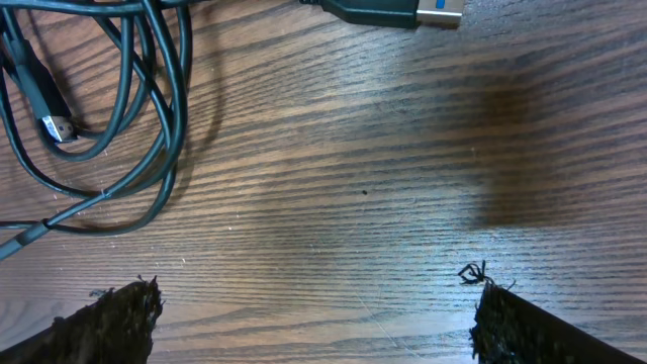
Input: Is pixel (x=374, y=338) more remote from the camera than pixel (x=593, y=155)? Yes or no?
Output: yes
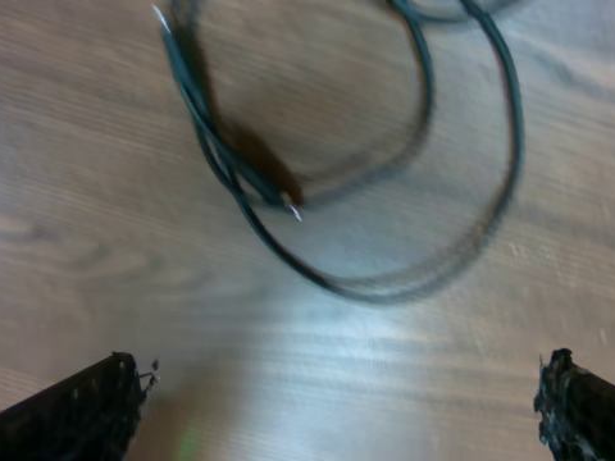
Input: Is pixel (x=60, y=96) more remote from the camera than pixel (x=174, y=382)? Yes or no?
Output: no
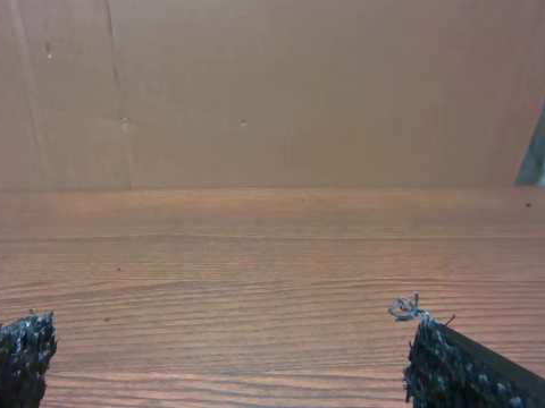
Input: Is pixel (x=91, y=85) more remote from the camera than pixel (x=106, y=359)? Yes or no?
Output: yes
